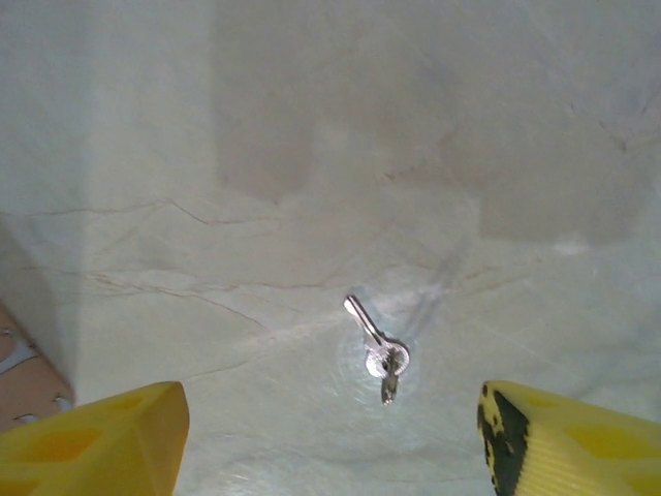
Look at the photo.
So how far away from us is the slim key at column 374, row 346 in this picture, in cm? 14.8 cm, roughly.
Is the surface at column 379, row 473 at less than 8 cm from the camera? No
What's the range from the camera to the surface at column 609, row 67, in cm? Roughly 10.7 cm.
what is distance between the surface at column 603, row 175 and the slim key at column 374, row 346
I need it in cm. About 9.0 cm, straight-line.
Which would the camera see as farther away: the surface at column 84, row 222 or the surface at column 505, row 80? The surface at column 84, row 222 is further.
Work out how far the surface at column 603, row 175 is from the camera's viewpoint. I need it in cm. About 11.5 cm.
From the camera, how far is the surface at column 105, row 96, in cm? I'd estimate 13.9 cm.
